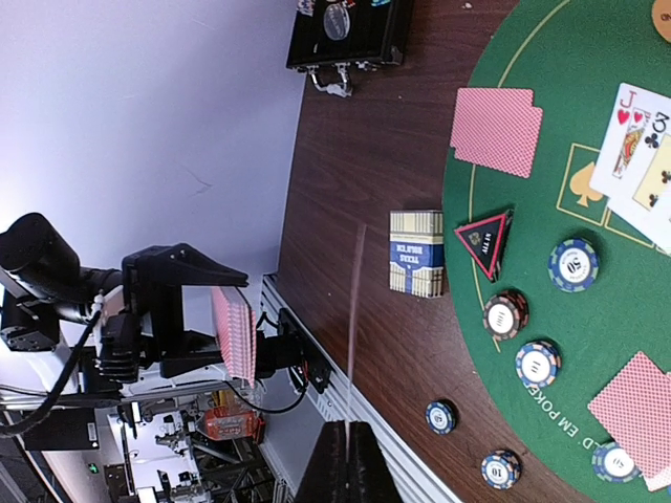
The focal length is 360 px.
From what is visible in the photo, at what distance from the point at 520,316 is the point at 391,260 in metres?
0.17

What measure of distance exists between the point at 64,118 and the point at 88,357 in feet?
1.33

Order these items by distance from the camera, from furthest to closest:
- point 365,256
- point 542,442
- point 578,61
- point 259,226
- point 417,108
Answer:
point 259,226 → point 365,256 → point 417,108 → point 542,442 → point 578,61

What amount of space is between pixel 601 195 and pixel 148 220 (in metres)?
0.70

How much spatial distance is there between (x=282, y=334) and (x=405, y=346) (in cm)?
29.3

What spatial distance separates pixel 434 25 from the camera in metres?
0.34

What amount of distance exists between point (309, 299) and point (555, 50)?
526 mm

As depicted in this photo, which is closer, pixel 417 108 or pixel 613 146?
pixel 613 146

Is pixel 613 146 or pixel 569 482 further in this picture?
pixel 569 482

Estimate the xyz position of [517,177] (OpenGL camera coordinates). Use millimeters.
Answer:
(155, 63, -282)

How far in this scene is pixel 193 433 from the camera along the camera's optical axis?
3196 millimetres

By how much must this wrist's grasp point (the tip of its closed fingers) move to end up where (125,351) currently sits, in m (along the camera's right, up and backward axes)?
(-0.136, -0.009, -0.095)

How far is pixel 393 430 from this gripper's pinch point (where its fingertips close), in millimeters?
405

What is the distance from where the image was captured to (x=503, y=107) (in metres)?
0.28

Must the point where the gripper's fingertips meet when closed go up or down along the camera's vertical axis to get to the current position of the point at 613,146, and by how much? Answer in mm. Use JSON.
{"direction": "up", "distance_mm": 131}

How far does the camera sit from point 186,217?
66.0 centimetres

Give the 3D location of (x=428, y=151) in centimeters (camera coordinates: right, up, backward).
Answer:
(9.6, 10.7, -37.5)

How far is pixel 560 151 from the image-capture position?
0.24m

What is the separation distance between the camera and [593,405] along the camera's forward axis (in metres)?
0.21

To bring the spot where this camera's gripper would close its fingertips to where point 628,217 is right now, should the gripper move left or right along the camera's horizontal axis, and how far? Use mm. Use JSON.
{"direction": "right", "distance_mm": 208}

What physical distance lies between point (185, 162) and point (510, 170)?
0.56 meters

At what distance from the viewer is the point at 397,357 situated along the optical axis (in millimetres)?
432

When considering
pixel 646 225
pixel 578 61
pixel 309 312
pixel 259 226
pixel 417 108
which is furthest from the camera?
pixel 259 226

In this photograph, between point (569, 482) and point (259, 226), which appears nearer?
point (569, 482)

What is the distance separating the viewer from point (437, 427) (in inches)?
14.19

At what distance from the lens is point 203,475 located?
290.7 centimetres

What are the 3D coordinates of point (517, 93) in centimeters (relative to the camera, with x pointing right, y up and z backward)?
(15.8, 13.9, -27.1)
